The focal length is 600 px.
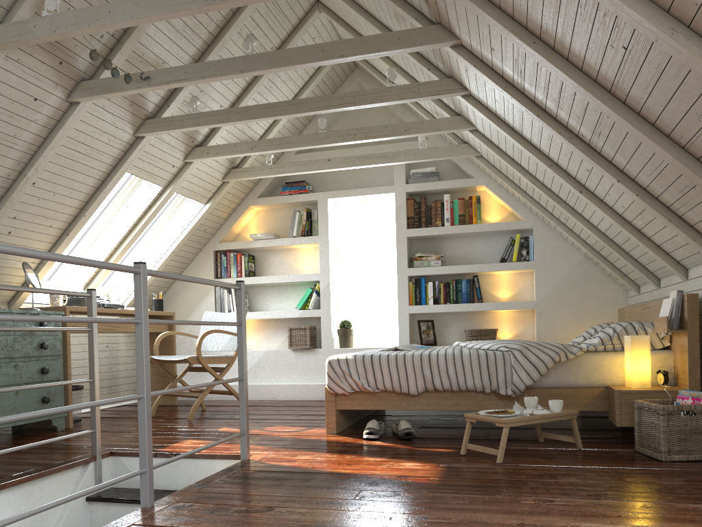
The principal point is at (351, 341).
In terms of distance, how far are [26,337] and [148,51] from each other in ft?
5.93

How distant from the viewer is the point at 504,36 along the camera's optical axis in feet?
7.61

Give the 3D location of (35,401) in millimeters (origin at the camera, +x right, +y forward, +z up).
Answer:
(-1910, 3647, -362)

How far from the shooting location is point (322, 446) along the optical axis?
307cm

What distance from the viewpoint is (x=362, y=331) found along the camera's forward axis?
5639 mm

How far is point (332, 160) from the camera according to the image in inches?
187

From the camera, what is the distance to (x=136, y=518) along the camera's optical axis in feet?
6.24

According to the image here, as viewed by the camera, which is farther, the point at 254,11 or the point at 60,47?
the point at 254,11

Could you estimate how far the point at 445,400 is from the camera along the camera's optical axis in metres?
3.29

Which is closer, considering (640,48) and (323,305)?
(640,48)

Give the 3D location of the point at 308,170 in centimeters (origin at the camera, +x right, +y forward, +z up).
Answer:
(-34, 481, 137)

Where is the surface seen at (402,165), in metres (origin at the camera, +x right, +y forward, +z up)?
(0.44, 5.15, 1.51)

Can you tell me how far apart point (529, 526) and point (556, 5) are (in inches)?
61.2

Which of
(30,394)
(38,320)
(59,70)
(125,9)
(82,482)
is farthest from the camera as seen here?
(30,394)

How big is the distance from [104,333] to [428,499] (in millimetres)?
3564

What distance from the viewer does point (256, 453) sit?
9.55 feet

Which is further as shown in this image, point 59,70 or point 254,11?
point 254,11

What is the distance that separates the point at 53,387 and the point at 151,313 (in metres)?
1.24

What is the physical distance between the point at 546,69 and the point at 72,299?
3.51 meters

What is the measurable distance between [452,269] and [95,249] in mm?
2846

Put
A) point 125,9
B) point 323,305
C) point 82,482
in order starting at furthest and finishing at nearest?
1. point 323,305
2. point 82,482
3. point 125,9

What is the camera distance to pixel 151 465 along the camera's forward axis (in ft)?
6.68

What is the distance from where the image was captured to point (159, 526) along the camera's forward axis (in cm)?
182
